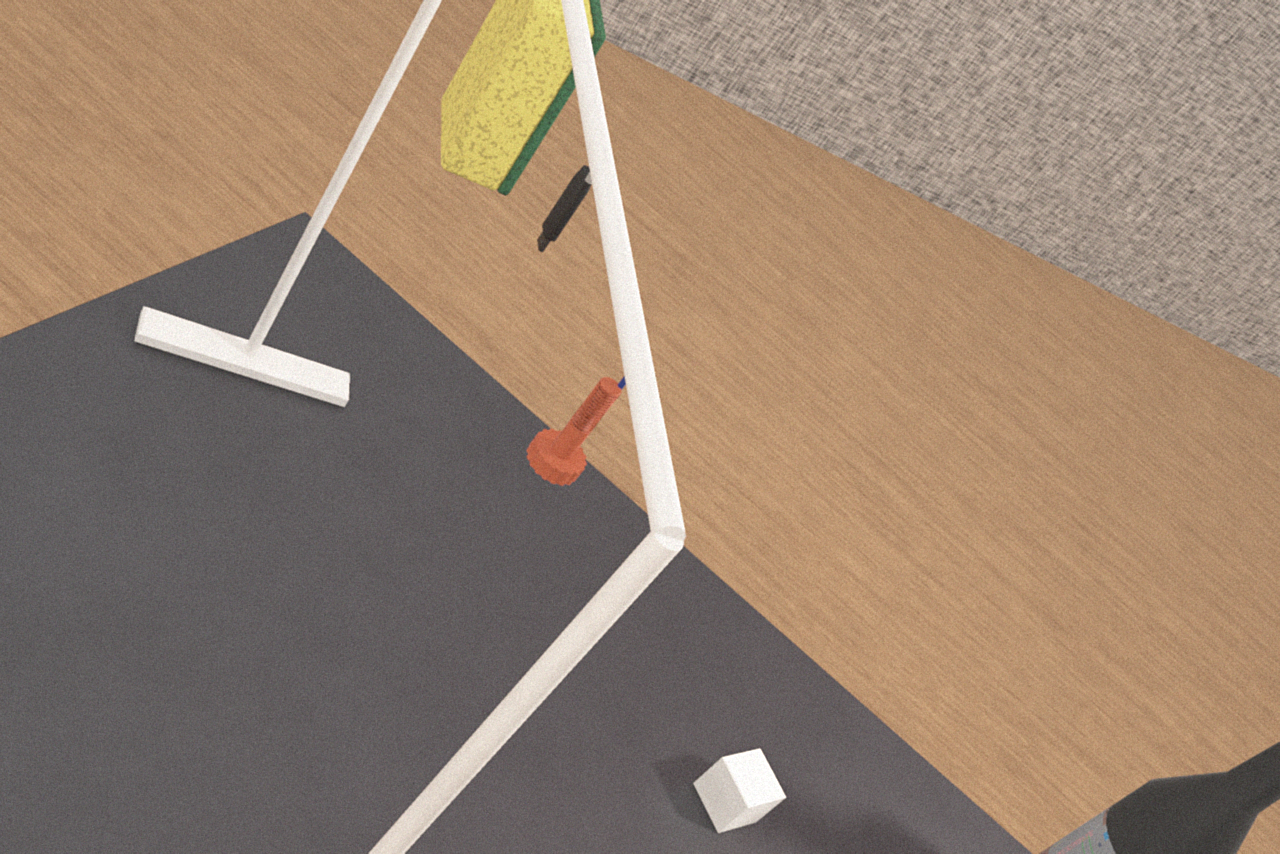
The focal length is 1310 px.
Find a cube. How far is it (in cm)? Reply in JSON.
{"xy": [739, 790], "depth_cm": 91.7}
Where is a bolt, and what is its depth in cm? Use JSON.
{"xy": [564, 446], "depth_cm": 42.2}
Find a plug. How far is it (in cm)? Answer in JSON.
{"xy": [564, 208], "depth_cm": 49.5}
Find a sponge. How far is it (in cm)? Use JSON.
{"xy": [510, 90], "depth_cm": 63.3}
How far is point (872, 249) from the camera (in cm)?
345.8
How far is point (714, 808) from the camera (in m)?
0.935
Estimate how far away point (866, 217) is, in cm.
358.2
